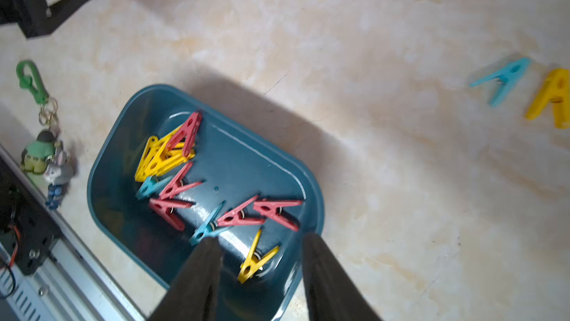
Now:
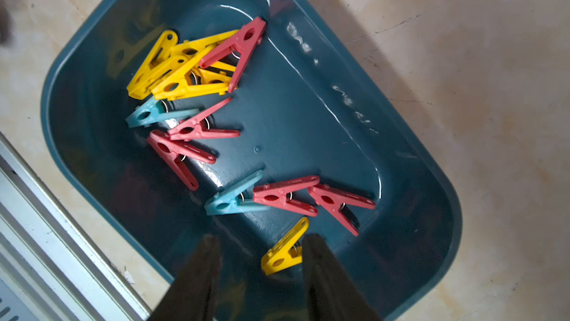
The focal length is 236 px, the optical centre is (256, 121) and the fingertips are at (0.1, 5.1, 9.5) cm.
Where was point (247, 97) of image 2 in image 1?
[203, 159]
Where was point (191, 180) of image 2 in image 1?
[179, 224]
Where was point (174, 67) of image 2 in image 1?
[154, 154]
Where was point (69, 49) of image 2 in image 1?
[98, 161]
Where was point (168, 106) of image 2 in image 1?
[158, 179]
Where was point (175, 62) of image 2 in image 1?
[154, 151]
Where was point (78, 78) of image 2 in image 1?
[104, 175]
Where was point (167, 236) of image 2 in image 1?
[169, 267]
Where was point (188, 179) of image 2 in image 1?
[177, 224]
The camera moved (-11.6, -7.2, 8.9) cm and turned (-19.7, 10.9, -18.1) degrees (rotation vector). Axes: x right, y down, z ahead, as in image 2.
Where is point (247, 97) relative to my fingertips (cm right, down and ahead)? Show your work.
Match in image 1: (203, 159)
Lens distortion: small
With the camera's turn undone = (203, 159) rotated by (19.7, -10.9, 18.1) degrees = (155, 50)
Shift in x = 155 - 247 = -92 px
Pixels from centre = 155 - 256 = -101 px
Depth = (focal length * move right - pixels from centre * move ahead) / shift = (236 * (-11.6) - (-101) * 8.9) / (-92) = (-2737.6 - (-898.9)) / (-92) = -1838.7 / (-92) = 20.0 cm
Right of the camera = (x - centre x) * depth / focal length = (247 - 256) * 20.0 / 236 = -0.8 cm
Down from the camera = (y - centre y) * depth / focal length = (97 - 121) * 20.0 / 236 = -2.0 cm
Offset = (right, down, depth) - fingertips = (-0.8, -2.0, 20.0) - (0.1, 5.1, 9.5) = (-0.9, -7.1, 10.5) cm
Would closing now pinch that exact spot? no
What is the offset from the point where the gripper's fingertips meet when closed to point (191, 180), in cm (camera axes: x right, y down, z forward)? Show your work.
Match in image 1: (179, 224)
Lens distortion: small
With the camera's turn undone = (179, 224) rotated by (19.7, -10.9, 18.1) degrees = (116, 107)
Shift in x = 116 - 191 = -75 px
Pixels from centre = 116 - 256 = -140 px
Depth = (focal length * move right - pixels from centre * move ahead) / shift = (236 * (-11.6) - (-140) * 8.9) / (-75) = (-2737.6 - (-1246)) / (-75) = -1491.6 / (-75) = 19.9 cm
Right of the camera ≈ -5.5 cm
Down from the camera ≈ 4.7 cm
Offset = (right, down, depth) - fingertips = (-5.5, 4.7, 19.9) - (0.1, 5.1, 9.5) = (-5.6, -0.4, 10.4) cm
Would closing now pinch that exact spot? no
